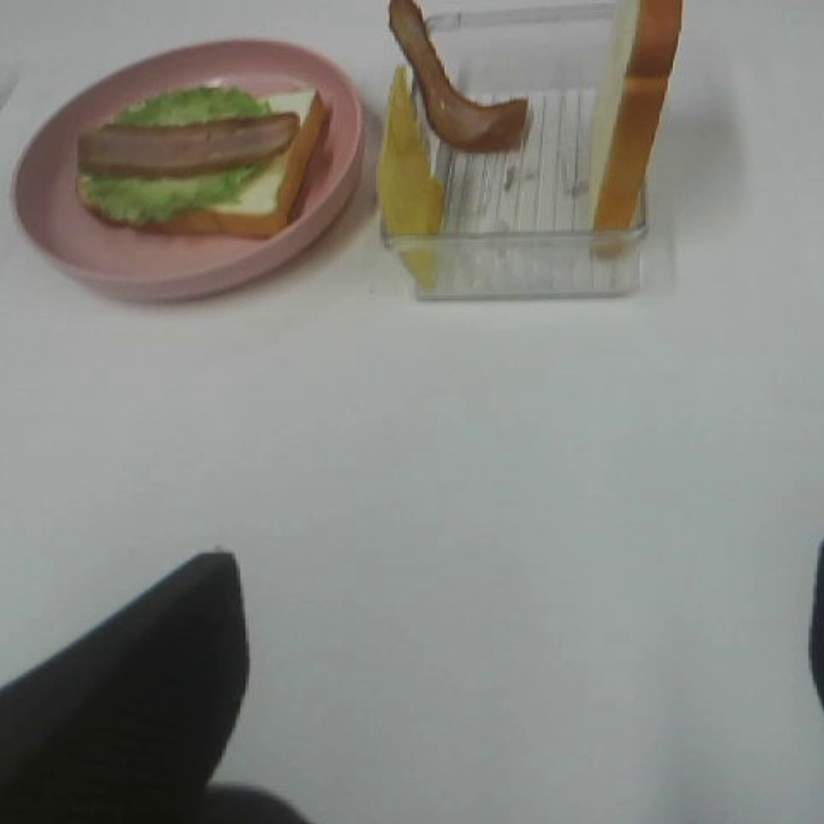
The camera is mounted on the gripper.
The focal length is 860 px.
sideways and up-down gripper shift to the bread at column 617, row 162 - 5 centimeters to the right, then 2 centimeters up
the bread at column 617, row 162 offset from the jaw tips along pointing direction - 31 centimeters
